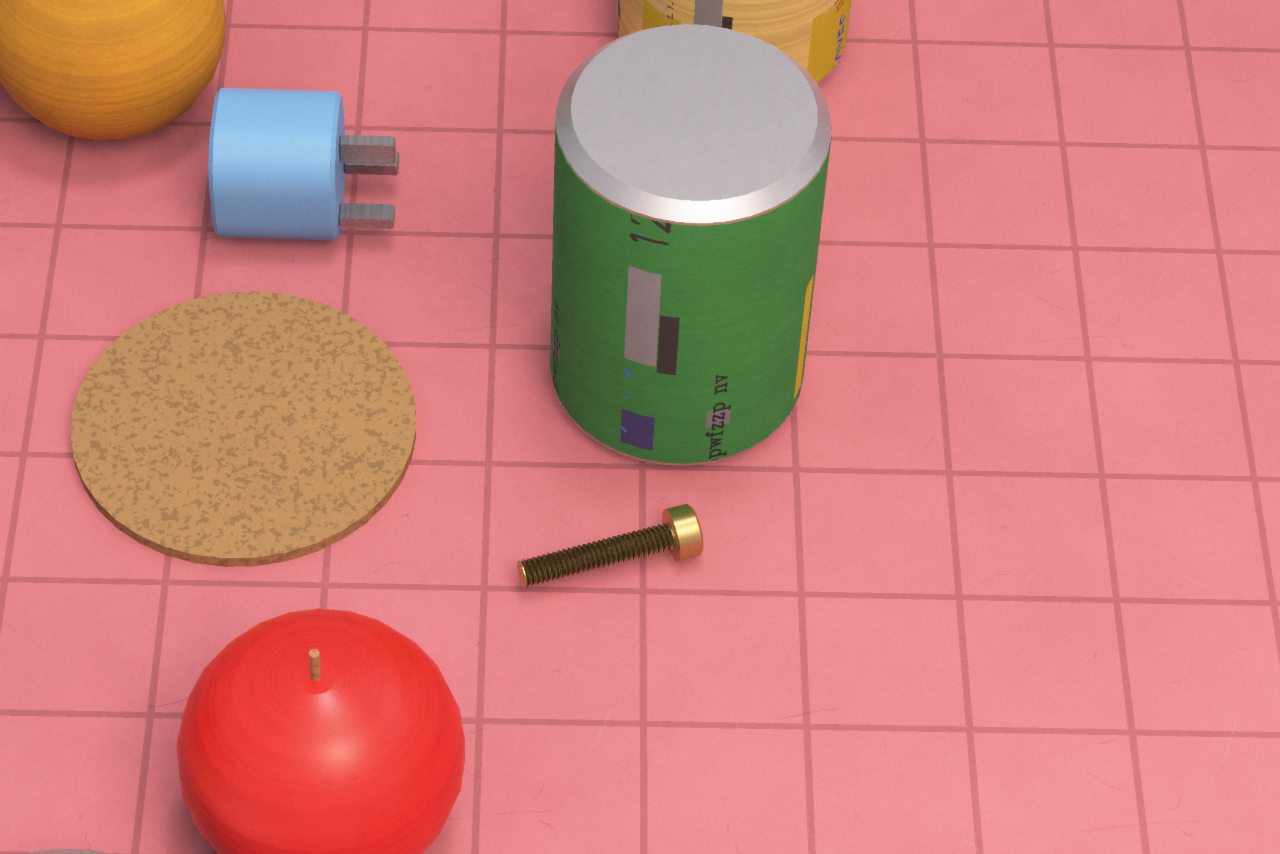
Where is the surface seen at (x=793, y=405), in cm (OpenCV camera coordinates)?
(4.4, -0.6, 93.0)

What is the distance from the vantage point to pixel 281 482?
90.9 cm

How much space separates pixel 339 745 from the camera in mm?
784

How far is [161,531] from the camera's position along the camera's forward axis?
0.897m

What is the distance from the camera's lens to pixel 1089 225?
3.241 ft

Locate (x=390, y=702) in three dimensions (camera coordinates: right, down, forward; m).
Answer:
(-0.061, 0.068, 0.792)

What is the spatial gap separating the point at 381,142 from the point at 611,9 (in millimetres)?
120

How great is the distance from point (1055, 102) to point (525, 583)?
0.845ft

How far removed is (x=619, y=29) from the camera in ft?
3.356

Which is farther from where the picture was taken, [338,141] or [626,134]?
[338,141]

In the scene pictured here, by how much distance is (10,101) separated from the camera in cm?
100.5

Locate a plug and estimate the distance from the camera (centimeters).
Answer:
(290, 166), 94.1 centimeters

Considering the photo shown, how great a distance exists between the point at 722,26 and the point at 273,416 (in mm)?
186

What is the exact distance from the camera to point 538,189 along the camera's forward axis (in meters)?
0.989

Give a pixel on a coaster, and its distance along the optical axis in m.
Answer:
(243, 429), 0.920 m

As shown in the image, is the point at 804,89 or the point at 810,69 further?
the point at 810,69

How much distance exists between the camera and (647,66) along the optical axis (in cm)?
86.9

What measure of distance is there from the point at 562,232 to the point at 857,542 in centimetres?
12.3
